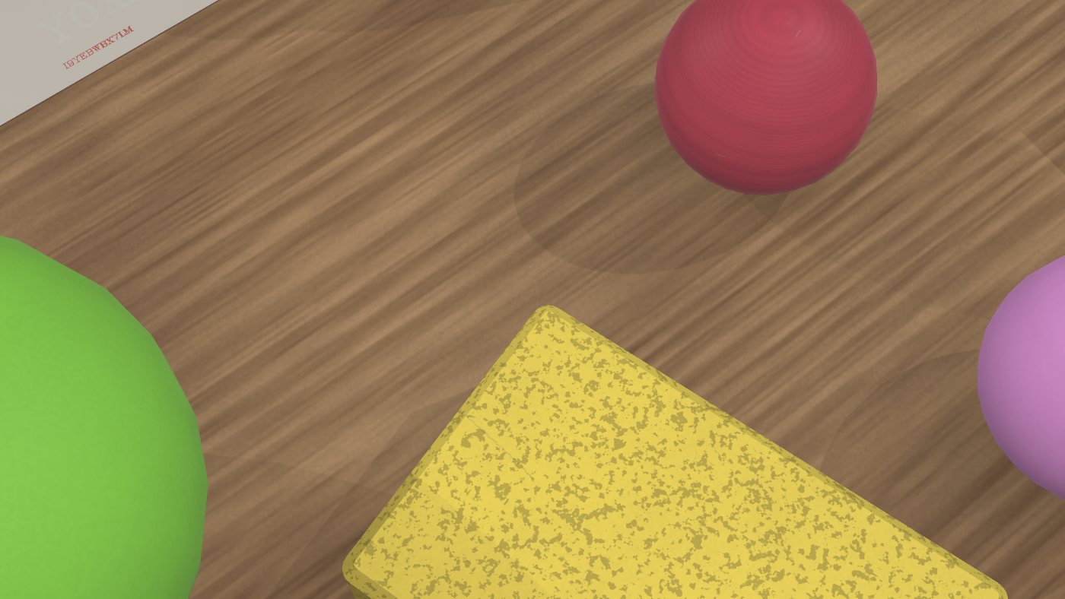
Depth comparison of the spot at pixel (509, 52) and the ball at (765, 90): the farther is the spot at pixel (509, 52).
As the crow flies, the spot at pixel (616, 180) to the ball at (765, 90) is 0.042 m.
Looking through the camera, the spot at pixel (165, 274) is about 0.244 m away.
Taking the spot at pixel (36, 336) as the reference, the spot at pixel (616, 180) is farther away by 0.086 m.
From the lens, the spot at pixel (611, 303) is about 0.241 m away.
